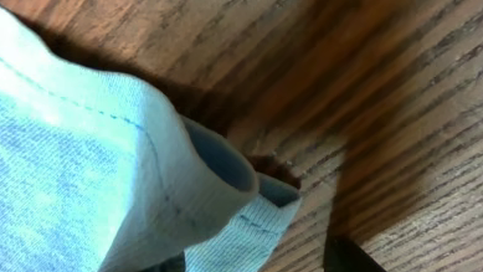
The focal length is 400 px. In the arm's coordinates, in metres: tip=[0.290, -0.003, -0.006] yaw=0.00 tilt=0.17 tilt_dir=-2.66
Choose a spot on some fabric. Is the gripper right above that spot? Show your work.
Fabric: pixel (42, 179)
Spot straight below the gripper: (254, 251)
Gap right in the image: about -0.049 m
Gap up in the image: about 0.017 m
Image right, in the arm's axes = (cos(yaw), sin(yaw)) = (cos(0.00), sin(0.00)) = (1.000, 0.000)
Image up, in the arm's axes = (-sin(yaw), cos(yaw)) = (0.000, 1.000)
Move = gap right * image right + gap up * image up = -0.049 * (1.000, 0.000) + 0.017 * (0.000, 1.000) = (-0.049, 0.017) m
New position = tip + move = (0.290, -0.003) + (-0.049, 0.017) = (0.241, 0.014) m
Distance to move = sqrt((-0.049)^2 + 0.017^2) = 0.052 m
Lined up (within 0.02 m)? 0.052 >= 0.02, so no
